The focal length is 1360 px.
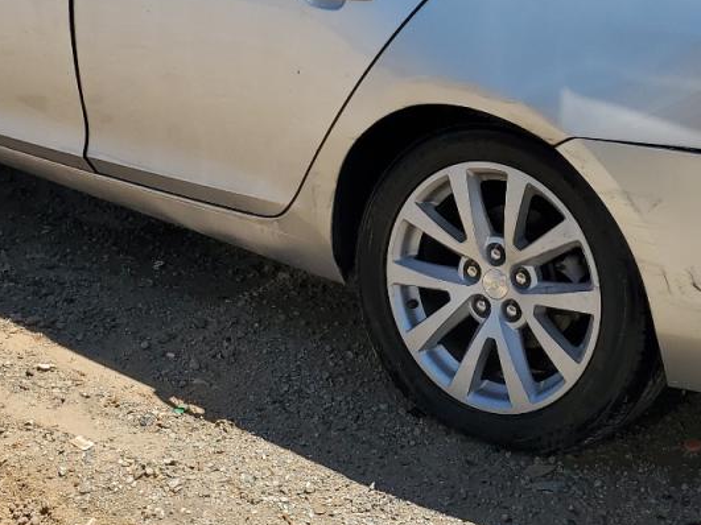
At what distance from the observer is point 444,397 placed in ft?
10.5

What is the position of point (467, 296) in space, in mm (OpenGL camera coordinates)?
(265, -75, -3075)

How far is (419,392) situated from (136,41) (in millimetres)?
1147

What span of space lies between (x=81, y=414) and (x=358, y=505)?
796mm

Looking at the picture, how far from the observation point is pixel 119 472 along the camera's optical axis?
320 centimetres

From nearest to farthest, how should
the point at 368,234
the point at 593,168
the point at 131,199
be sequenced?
the point at 593,168 < the point at 368,234 < the point at 131,199

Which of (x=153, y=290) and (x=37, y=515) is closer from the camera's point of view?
(x=37, y=515)

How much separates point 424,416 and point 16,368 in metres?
1.09

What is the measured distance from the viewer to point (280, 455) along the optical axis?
3235 mm

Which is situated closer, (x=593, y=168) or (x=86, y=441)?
(x=593, y=168)

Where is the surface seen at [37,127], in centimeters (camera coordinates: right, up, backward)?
(-88, 39, -393)

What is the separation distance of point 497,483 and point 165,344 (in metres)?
1.09

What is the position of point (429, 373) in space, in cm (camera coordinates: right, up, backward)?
(19, -26, -320)

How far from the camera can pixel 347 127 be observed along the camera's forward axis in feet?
10.2

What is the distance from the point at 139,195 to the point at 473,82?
1.26 m

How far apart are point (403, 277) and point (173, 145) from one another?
768 millimetres

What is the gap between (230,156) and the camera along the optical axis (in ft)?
11.2

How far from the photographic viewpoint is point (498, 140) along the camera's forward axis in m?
2.87

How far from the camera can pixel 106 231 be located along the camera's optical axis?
444 centimetres

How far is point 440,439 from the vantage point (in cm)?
325

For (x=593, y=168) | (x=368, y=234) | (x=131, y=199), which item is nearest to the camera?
(x=593, y=168)

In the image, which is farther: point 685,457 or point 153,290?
point 153,290

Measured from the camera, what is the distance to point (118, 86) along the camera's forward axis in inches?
142
